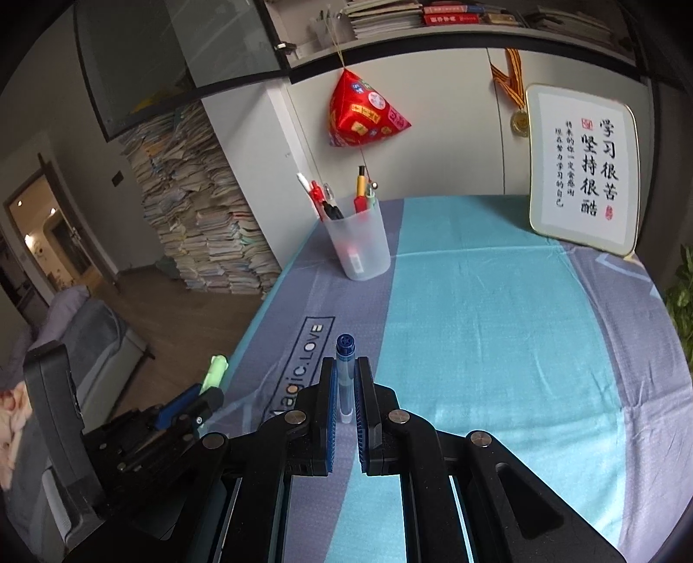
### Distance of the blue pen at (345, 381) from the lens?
about 12.0 centimeters

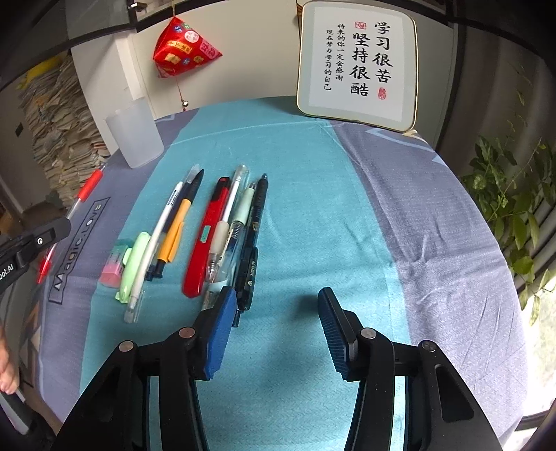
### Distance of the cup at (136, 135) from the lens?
about 23.2 centimeters

